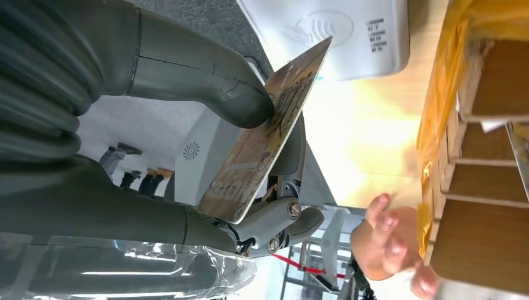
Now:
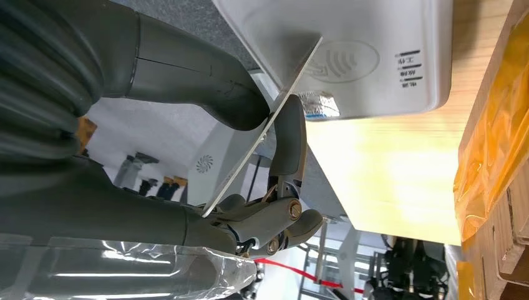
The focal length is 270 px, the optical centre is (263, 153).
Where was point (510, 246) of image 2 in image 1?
[446, 166]
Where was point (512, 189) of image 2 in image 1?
[448, 125]
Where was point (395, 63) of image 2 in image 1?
[365, 30]
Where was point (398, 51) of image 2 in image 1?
[368, 19]
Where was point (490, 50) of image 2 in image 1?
[439, 25]
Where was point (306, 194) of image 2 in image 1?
hidden
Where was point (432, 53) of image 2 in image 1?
[393, 21]
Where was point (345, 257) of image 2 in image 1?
[328, 244]
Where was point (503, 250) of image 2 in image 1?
[442, 172]
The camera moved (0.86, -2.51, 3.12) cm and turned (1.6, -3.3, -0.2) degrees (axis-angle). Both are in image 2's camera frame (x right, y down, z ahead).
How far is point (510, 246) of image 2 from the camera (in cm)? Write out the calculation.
Match in image 1: (446, 166)
Lens distortion: small
Without the rotation = (446, 166) rotated by (-1.6, 3.3, 0.2) degrees = (470, 175)
Disparity in y = 175 - 246 = -71 px
Pixels from centre = 175 - 153 = 22 px
Depth = (focal length · move down - pixels from centre · move ahead) / disparity = (270 · (-2.51) - 22 · 3.12) / (-71) = (-677.7 - 68.64) / (-71) = -746.34 / (-71) = 10.5 cm
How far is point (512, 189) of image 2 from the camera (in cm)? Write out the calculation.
Match in image 1: (448, 125)
Lens distortion: small
Without the rotation = (448, 125) rotated by (-1.6, 3.3, 0.2) degrees = (471, 132)
Disparity in y = 132 - 189 = -57 px
Pixels from centre = 132 - 153 = -21 px
Depth = (focal length · move down - pixels from centre · move ahead) / disparity = (270 · (-2.51) - (-21) · 3.12) / (-57) = (-677.7 - (-65.52)) / (-57) = -612.18 / (-57) = 10.7 cm
